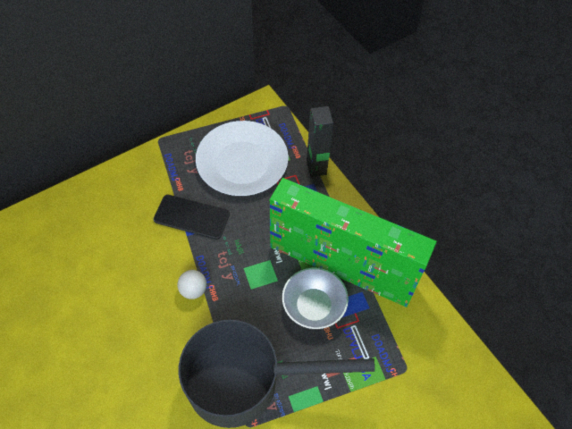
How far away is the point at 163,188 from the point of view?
1372mm

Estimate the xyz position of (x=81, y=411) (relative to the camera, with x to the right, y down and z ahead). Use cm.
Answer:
(-36.8, 35.5, 112.3)

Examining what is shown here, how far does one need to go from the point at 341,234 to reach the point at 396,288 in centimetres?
16.7

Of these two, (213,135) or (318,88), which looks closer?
(213,135)

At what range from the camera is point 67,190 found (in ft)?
4.48

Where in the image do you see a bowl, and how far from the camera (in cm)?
(315,298), 123.7 cm

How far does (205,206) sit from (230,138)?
187 mm

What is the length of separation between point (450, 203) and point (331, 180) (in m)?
0.89

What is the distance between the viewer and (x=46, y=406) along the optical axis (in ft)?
3.70

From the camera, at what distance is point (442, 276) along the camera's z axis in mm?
2002

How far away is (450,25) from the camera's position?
8.516 feet

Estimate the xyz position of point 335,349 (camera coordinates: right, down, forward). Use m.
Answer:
(0.095, 0.258, 1.187)

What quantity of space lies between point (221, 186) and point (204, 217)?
0.269 ft

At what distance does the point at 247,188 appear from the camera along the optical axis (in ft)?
4.46

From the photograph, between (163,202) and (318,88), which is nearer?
(163,202)

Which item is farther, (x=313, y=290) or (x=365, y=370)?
(x=313, y=290)

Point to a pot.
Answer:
(241, 372)

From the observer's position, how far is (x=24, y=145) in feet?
4.45

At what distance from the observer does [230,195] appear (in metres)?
1.36
